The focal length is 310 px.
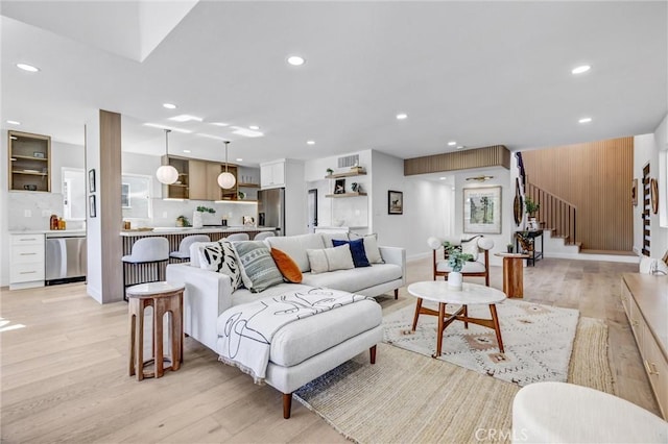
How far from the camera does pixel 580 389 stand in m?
1.10

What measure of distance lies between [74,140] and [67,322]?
3.96 meters

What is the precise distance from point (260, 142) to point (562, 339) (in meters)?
5.36

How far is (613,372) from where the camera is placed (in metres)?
2.20

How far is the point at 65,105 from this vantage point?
396 centimetres

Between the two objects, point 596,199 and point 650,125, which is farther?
point 596,199

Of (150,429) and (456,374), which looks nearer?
(150,429)

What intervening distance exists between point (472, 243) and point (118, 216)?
5049 millimetres

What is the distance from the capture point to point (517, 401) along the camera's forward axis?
1.06m

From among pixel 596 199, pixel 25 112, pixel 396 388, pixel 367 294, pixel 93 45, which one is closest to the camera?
pixel 396 388

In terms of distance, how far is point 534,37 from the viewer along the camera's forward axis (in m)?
2.41

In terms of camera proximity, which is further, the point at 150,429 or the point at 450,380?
the point at 450,380

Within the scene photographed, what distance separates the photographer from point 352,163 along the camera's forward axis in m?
6.95

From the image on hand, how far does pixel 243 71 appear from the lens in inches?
117

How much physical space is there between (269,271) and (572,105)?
4.26 metres

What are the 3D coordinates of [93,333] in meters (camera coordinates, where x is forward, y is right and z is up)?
(2.99, -2.34, -1.08)

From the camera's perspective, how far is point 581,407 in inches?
40.0

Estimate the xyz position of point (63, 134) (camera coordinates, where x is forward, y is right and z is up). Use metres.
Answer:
(5.32, -4.68, 1.51)

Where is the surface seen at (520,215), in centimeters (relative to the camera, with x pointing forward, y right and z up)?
(775, 469, 17)

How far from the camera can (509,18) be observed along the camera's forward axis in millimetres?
2176

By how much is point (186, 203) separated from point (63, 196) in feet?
7.48

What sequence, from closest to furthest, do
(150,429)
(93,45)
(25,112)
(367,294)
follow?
(150,429)
(93,45)
(367,294)
(25,112)

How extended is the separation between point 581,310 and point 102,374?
15.8ft
